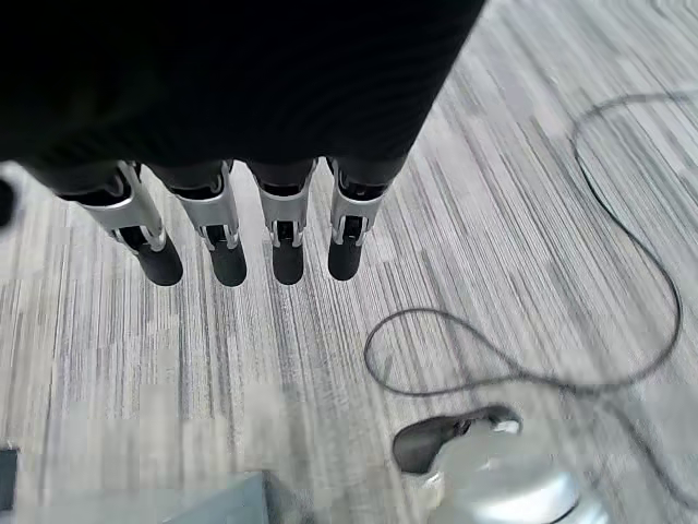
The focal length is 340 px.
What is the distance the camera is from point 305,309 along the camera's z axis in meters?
0.626

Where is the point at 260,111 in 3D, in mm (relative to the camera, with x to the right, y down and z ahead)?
(-12, -28, 57)

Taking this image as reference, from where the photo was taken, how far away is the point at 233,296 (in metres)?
0.640

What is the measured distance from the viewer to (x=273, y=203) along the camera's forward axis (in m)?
0.120

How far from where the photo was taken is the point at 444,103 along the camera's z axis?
30.30 inches

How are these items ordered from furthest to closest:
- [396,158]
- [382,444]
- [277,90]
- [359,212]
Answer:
[382,444], [359,212], [396,158], [277,90]

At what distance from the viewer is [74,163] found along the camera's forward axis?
0.061m

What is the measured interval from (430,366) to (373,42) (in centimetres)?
56.7

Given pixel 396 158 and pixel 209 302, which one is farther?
pixel 209 302

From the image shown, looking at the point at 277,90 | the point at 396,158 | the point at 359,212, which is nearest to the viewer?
the point at 277,90

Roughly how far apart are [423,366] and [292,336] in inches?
9.01

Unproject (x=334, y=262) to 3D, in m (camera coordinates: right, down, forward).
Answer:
(0.002, -0.007, 0.146)

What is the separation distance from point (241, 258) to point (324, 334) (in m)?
0.461

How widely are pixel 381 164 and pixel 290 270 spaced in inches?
3.72

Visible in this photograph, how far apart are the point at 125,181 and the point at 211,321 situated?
56.3 centimetres

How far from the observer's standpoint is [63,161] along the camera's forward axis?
6.0cm

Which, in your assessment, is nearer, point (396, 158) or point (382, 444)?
point (396, 158)

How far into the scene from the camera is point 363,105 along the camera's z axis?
58mm

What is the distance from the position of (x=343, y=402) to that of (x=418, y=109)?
1.818 ft

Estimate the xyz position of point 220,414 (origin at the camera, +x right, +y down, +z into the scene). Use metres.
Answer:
(-0.179, 0.220, 0.568)

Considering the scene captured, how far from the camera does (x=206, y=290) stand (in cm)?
63.9

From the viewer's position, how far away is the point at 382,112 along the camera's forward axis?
60mm

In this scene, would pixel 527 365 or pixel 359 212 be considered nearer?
pixel 359 212
